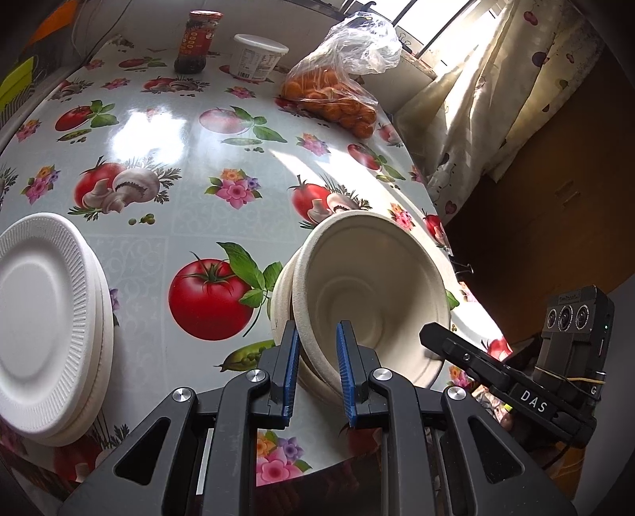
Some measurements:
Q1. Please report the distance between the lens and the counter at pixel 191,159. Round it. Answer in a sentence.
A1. The camera's distance to the counter at pixel 191,159 comes out to 23 centimeters.

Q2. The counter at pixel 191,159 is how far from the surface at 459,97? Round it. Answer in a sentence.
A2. The estimated distance from the counter at pixel 191,159 to the surface at 459,97 is 67 centimeters.

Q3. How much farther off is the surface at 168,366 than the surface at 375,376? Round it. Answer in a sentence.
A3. The surface at 168,366 is more remote from the camera than the surface at 375,376 by 6 centimeters.

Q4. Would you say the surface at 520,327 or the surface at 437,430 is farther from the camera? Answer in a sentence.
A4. Depth comparison of the surface at 520,327 and the surface at 437,430: the farther is the surface at 520,327.

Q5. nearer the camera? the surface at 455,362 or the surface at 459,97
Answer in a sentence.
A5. Out of the surface at 455,362 and the surface at 459,97, closest to the camera is the surface at 455,362.

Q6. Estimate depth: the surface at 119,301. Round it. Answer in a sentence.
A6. The distance from the camera to the surface at 119,301 is 14 centimeters.

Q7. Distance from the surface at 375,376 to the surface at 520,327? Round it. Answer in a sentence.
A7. The distance from the surface at 520,327 to the surface at 375,376 is 104 centimeters.

